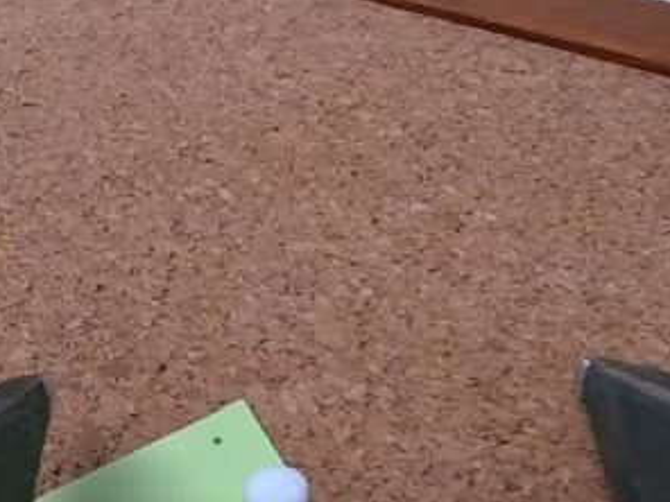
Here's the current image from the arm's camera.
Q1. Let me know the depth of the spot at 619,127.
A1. About 148 millimeters

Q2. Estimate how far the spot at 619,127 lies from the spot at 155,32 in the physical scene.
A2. About 90 millimeters

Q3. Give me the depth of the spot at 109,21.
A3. About 185 millimeters

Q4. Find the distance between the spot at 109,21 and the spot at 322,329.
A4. About 96 millimeters

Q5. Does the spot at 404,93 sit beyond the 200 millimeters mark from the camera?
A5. No

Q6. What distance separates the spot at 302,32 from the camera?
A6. About 176 millimeters

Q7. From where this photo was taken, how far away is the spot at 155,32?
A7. About 180 millimeters

